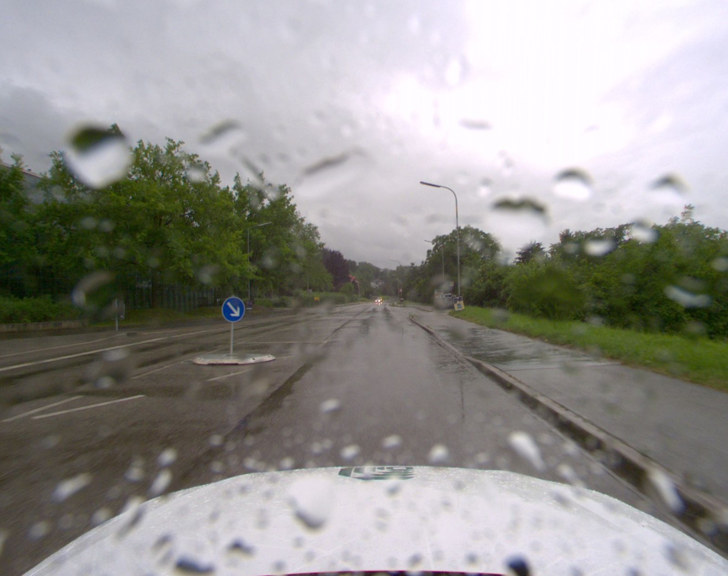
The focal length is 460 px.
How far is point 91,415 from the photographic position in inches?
236

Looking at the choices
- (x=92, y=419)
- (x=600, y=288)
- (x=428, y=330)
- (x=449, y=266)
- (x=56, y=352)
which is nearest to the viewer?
(x=92, y=419)

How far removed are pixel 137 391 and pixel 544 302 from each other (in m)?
25.7

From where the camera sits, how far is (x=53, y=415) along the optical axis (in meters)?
6.09

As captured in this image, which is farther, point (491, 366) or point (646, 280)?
point (646, 280)

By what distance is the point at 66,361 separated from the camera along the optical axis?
1121 cm

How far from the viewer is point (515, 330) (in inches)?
591

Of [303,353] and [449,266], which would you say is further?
[449,266]

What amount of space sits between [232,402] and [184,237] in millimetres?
24320

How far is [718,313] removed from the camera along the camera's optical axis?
24.8 meters

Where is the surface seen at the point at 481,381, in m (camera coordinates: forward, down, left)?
(7.76, 1.58, -2.02)

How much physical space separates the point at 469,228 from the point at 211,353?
219 feet

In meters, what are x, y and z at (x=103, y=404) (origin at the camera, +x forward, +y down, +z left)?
(6.66, 1.66, 3.77)

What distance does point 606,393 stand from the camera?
5.99 metres

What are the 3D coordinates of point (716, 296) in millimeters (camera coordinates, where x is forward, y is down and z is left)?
(25546, 499, -19972)

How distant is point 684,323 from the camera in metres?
23.9

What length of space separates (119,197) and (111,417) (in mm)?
23418

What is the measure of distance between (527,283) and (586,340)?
20569 millimetres

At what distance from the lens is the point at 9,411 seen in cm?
626

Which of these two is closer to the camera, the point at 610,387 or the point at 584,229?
the point at 610,387

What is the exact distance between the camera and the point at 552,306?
2826cm

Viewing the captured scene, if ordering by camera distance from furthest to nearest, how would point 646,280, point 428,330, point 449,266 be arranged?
point 449,266 → point 646,280 → point 428,330

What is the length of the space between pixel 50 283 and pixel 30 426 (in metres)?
32.3
